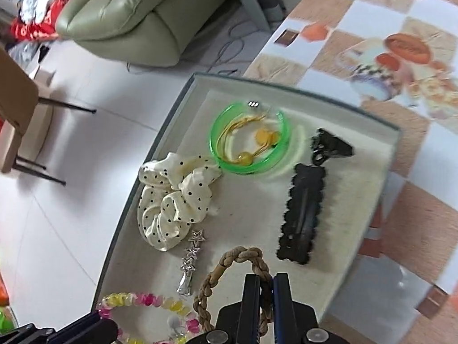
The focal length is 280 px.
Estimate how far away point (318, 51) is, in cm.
25.6
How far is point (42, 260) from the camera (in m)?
1.302
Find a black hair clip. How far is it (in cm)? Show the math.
Location: (302, 216)
Edge pixels: (282, 259), (334, 135)
Apparent size = √((334 - 282)² + (259 - 135)²) = 134 px
True size ≈ 11.0 cm
Distance from the camera = focal length × true size / apparent size = 280 × 11.0 / 134 = 23.0 cm
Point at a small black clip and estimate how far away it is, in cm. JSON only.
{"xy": [326, 147], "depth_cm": 21.3}
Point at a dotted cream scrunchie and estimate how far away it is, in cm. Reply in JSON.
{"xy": [175, 199], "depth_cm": 22.7}
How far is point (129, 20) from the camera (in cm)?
61.7
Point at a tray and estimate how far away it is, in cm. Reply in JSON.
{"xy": [378, 158], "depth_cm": 22.0}
